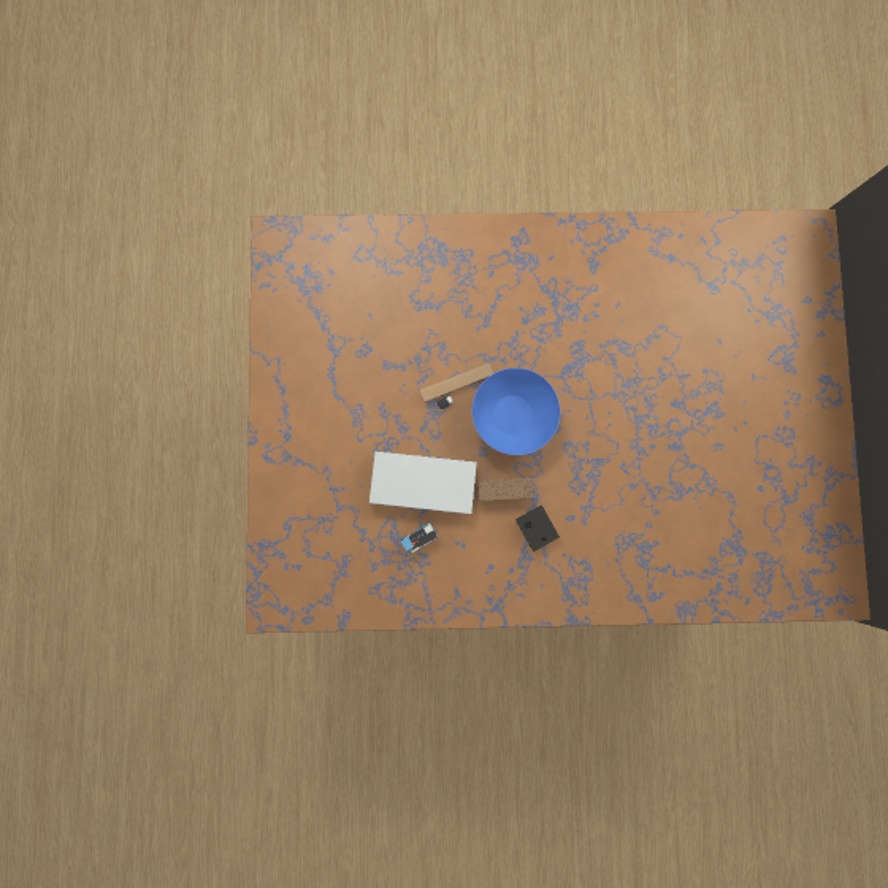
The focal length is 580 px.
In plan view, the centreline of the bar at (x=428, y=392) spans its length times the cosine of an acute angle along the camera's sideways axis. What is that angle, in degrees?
22 deg.

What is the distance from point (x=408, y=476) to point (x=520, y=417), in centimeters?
23.9 cm.

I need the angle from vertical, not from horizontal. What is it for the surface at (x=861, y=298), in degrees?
0 deg.

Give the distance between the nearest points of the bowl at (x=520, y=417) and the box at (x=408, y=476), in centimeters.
3.9 cm.

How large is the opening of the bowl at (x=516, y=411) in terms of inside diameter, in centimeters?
15.7 cm.

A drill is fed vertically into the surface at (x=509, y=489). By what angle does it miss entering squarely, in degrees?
0 deg.

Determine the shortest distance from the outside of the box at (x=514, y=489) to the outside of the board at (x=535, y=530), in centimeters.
2.1 cm.

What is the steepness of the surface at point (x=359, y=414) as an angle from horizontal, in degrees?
0 deg.

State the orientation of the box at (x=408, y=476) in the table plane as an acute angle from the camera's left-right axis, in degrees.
6 deg.

